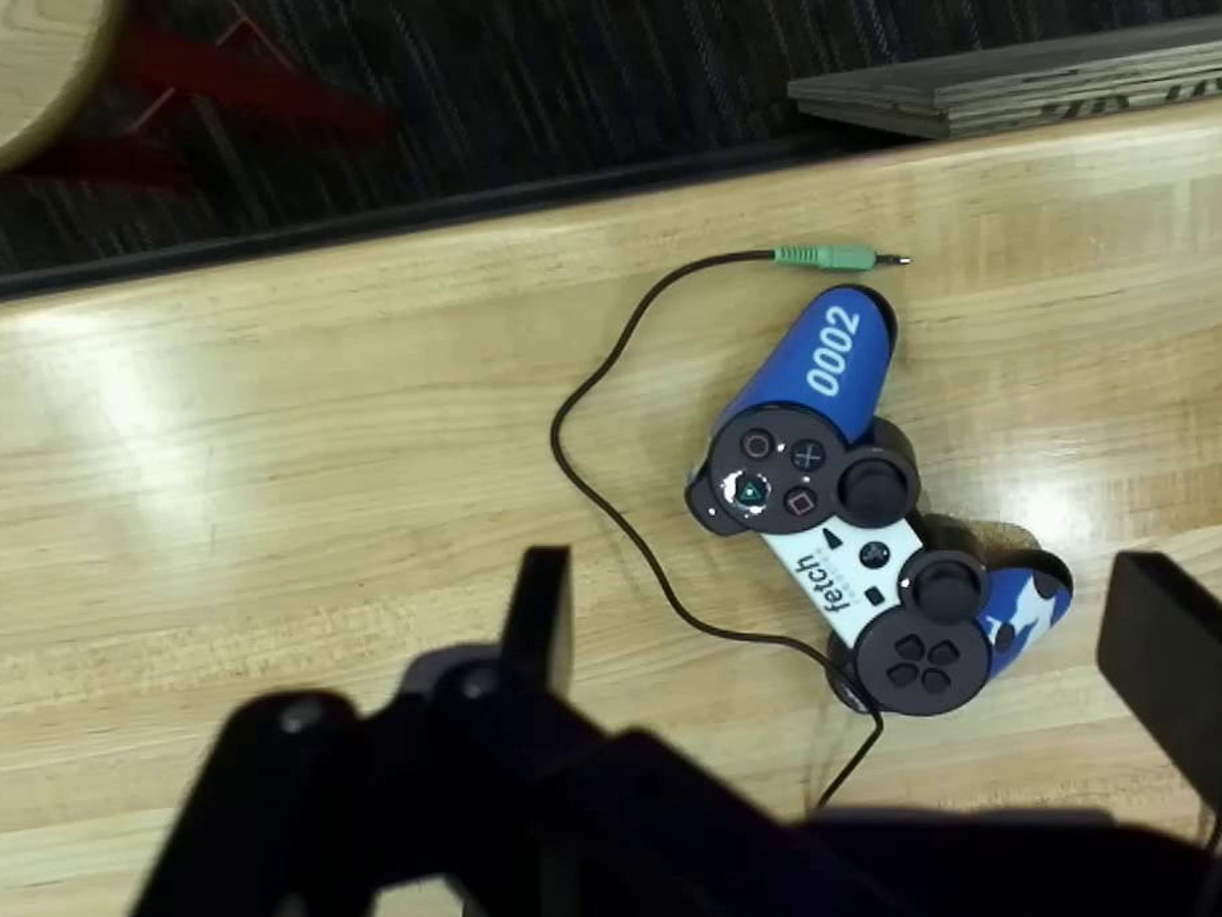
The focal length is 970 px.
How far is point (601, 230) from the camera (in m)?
0.34
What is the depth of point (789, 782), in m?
0.41
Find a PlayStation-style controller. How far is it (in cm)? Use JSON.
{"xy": [805, 480], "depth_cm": 32.2}
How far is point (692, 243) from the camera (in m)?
0.34
